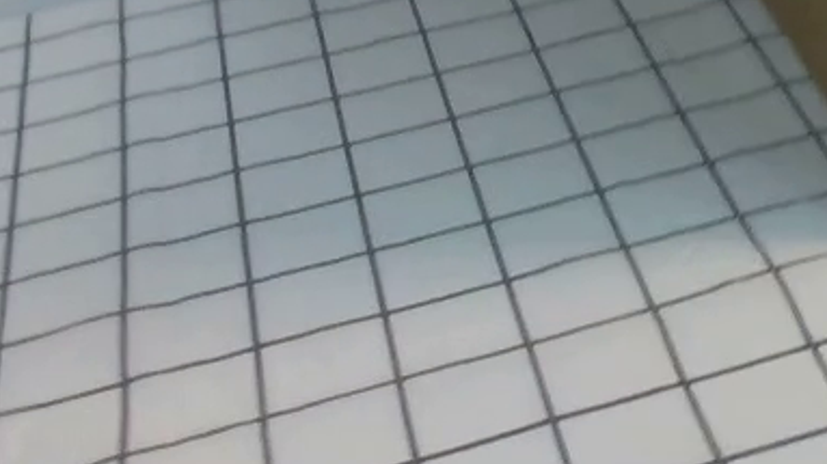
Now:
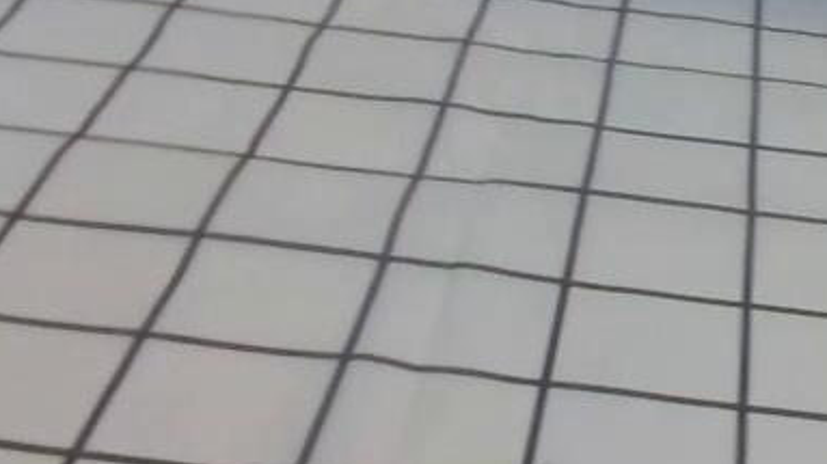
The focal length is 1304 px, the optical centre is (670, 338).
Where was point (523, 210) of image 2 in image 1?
out of view
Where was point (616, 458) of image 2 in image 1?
out of view
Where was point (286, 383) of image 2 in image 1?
out of view
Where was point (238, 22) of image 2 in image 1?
out of view
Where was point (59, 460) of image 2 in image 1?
out of view
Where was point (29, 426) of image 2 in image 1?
out of view
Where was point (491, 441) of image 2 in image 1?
out of view
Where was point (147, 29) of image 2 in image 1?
out of view
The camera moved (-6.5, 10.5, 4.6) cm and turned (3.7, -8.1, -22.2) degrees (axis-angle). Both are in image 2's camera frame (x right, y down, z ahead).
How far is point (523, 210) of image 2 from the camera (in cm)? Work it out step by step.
Match in image 1: out of view, so can't triangulate
Estimated depth ≈ 36.2 cm
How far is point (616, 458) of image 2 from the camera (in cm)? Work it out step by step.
Match in image 1: out of view, so can't triangulate
Estimated depth ≈ 29.4 cm
